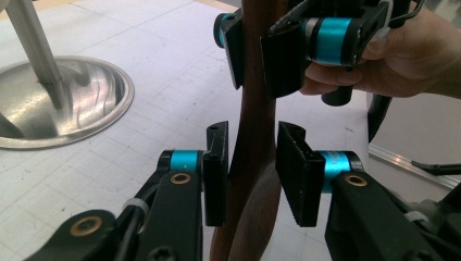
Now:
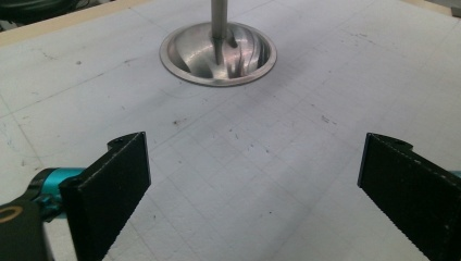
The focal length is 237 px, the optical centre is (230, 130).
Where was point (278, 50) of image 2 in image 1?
[136, 86]
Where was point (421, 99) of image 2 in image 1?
[281, 120]
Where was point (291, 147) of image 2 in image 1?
hidden
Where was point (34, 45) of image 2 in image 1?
out of view
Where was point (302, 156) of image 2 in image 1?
hidden
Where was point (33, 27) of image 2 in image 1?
out of view
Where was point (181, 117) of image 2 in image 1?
out of view
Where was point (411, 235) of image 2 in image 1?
on the gripper
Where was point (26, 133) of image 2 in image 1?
out of view
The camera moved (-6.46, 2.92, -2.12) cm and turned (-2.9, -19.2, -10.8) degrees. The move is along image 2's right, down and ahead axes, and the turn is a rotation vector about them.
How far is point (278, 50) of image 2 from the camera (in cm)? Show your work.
Same point in image 1: (136, 86)
Lens distortion: small
Without the rotation = (136, 86) rotated by (2.9, 19.2, 10.8) degrees = (229, 68)
Disparity in x = 229 - 278 = -49 px
Pixels from centre = 229 - 230 = -1 px
Depth = (focal length * move right - pixels from centre * move ahead) / disparity = (237 * (-6.46) - (-1) * (-2.12)) / (-49) = (-1531.02 - 2.12) / (-49) = -1533.14 / (-49) = 31.3 cm
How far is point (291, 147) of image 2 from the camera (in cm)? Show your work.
Same point in image 1: hidden, so can't triangulate
Depth by eye ≈ 21.2 cm
